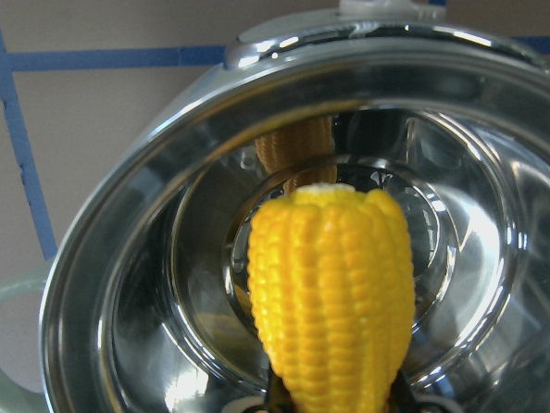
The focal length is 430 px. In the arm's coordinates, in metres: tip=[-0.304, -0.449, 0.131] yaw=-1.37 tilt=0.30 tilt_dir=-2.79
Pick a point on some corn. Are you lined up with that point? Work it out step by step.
Corn: at (331, 277)
Spot straight below the gripper: (307, 232)
Error right in the picture: about -0.003 m
Error up in the picture: about 0.055 m (as if seen from straight overhead; perspective puts the point's pixel below the landing spot)
Picture right, in the arm's axes = (cos(yaw), sin(yaw)) = (cos(-1.37), sin(-1.37)) = (0.199, -0.980)
Picture up, in the arm's axes = (-sin(yaw), cos(yaw)) = (0.980, 0.199)
Move = error right * picture right + error up * picture up = -0.003 * (0.199, -0.980) + 0.055 * (0.980, 0.199) = (0.053, 0.014) m
New position = tip + move = (-0.304, -0.449) + (0.053, 0.014) = (-0.251, -0.435) m
Distance to move = sqrt(0.053^2 + 0.014^2) = 0.055 m
Lined up (within 0.02 m)? 0.055 >= 0.02, so no
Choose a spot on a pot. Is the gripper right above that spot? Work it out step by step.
Pot: at (486, 226)
Spot straight below the gripper: (307, 232)
Error right in the picture: about 0.095 m
Error up in the picture: about 0.024 m
Picture right, in the arm's axes = (cos(yaw), sin(yaw)) = (cos(-1.37), sin(-1.37)) = (0.199, -0.980)
Picture up, in the arm's axes = (-sin(yaw), cos(yaw)) = (0.980, 0.199)
Move = error right * picture right + error up * picture up = 0.095 * (0.199, -0.980) + 0.024 * (0.980, 0.199) = (0.042, -0.088) m
New position = tip + move = (-0.304, -0.449) + (0.042, -0.088) = (-0.262, -0.537) m
Distance to move = sqrt(0.042^2 + (-0.088)^2) = 0.098 m
Lined up (within 0.02 m)? 0.098 >= 0.02, so no
